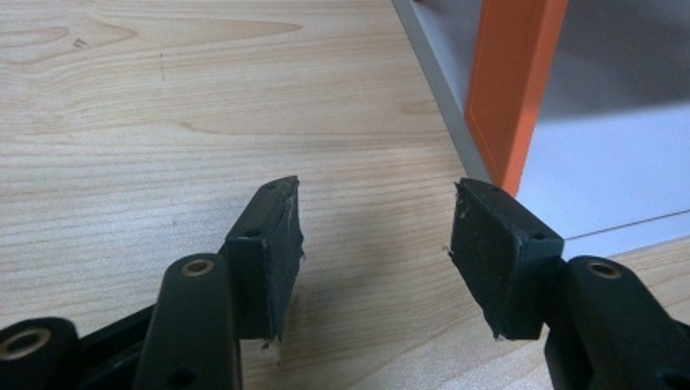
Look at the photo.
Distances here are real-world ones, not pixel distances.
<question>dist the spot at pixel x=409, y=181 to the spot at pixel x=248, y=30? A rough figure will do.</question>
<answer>4 inches.</answer>
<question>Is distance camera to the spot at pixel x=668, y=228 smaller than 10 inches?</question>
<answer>Yes.</answer>
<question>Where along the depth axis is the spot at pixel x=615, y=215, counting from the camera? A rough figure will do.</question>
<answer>6 inches.</answer>
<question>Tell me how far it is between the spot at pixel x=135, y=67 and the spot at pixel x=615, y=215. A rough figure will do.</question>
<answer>8 inches.</answer>
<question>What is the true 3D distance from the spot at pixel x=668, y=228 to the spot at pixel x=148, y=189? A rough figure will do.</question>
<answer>8 inches.</answer>
